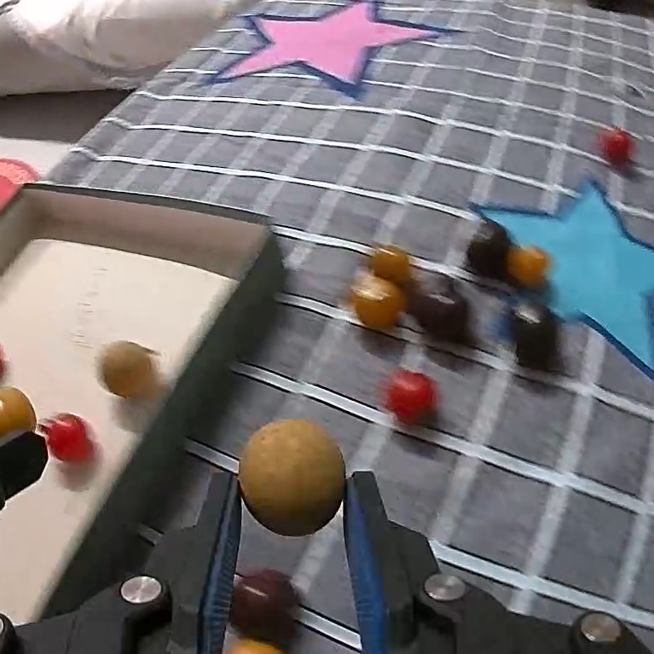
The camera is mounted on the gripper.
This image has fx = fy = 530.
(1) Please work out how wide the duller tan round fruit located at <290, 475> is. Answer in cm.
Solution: A gripper closing on the duller tan round fruit located at <290, 475> needs an opening of about 2.4 centimetres.
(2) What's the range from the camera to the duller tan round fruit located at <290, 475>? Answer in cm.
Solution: The z-distance from the camera to the duller tan round fruit located at <290, 475> is 11.2 centimetres.
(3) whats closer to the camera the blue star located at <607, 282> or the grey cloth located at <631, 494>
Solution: The nearer to the camera, of the blue star located at <607, 282> and the grey cloth located at <631, 494>, is the grey cloth.
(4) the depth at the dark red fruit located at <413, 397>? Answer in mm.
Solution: From the viewpoint of this photo, the dark red fruit located at <413, 397> is 197 millimetres away.
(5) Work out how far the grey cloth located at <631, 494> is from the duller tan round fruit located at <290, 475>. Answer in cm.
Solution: The duller tan round fruit located at <290, 475> lies at a distance from the grey cloth located at <631, 494> of about 14.9 centimetres.
